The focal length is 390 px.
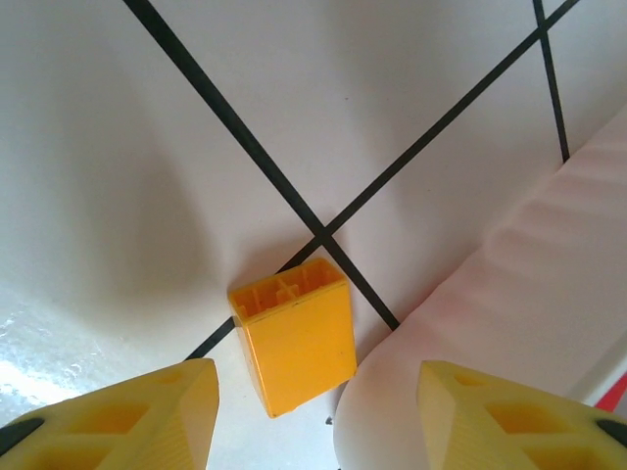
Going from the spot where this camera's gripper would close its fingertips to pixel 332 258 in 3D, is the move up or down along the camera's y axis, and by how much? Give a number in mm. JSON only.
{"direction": "up", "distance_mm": 28}

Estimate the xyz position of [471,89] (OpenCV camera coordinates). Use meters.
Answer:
(0.051, -0.047, 0.122)

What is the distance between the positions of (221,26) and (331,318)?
0.078 meters

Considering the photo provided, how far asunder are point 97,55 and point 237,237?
51 millimetres

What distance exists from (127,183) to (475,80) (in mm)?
106

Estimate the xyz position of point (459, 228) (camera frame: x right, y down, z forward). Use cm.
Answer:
(5.5, -0.3, 14.4)

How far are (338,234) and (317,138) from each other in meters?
0.031

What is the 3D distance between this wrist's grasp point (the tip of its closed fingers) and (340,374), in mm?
31

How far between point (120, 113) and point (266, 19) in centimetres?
3.9

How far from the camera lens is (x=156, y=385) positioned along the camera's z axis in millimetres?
76

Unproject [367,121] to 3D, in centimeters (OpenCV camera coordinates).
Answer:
(1.6, -3.3, 10.9)

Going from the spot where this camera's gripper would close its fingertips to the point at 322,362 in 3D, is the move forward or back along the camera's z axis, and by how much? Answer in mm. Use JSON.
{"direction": "forward", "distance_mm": 22}

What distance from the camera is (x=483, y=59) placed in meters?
0.120

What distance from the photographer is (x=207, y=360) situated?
0.086m

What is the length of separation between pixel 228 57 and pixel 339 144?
0.121 feet

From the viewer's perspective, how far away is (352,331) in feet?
0.385

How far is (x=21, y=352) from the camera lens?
90 mm

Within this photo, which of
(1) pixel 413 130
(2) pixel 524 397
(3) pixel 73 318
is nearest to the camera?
(2) pixel 524 397

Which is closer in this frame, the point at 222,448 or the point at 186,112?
the point at 186,112

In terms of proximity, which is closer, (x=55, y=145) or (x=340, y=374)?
(x=55, y=145)

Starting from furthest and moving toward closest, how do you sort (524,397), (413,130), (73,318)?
(413,130), (73,318), (524,397)

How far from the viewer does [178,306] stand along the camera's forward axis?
104 mm

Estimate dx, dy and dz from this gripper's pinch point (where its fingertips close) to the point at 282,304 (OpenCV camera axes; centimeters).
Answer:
(-0.9, -1.7, 0.9)

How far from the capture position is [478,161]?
0.135m

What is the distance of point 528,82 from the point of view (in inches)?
5.21

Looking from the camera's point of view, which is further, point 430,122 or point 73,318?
point 430,122

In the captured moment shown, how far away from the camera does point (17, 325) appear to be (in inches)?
3.44
